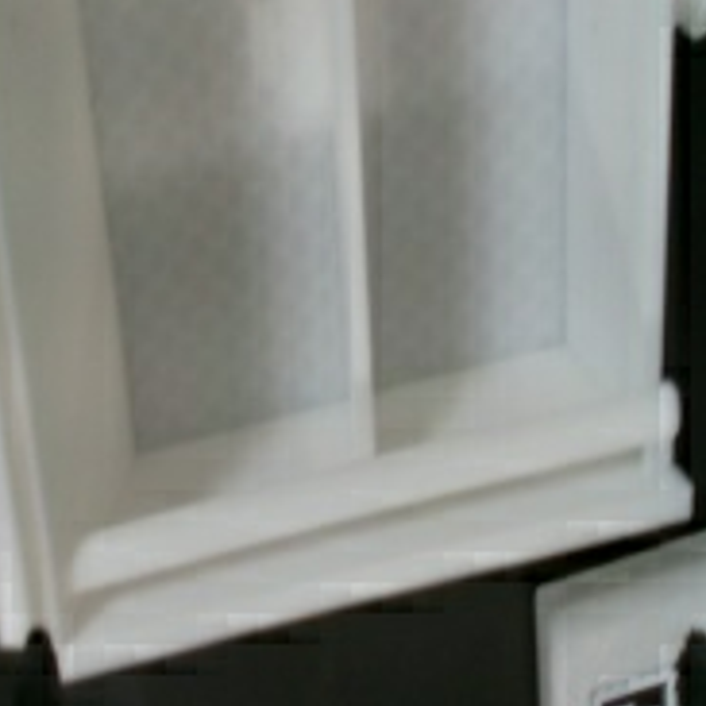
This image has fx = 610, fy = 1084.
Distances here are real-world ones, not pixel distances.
Operator: distance from pixel (480, 337) to pixel (52, 545)?
Robot: 4 inches
Operator: Work out how far pixel (260, 684) is from the camera's viewpoint.
Robot: 7 inches
Operator: nearer the camera? pixel (430, 318) or pixel (52, 545)
Robot: Pixel (52, 545)
Operator: Depth estimate for pixel (144, 615), please.
Robot: 5 inches
Operator: Can you tell if pixel (464, 530) is more than 8 inches away from the camera? Reply YES or NO.
Robot: NO
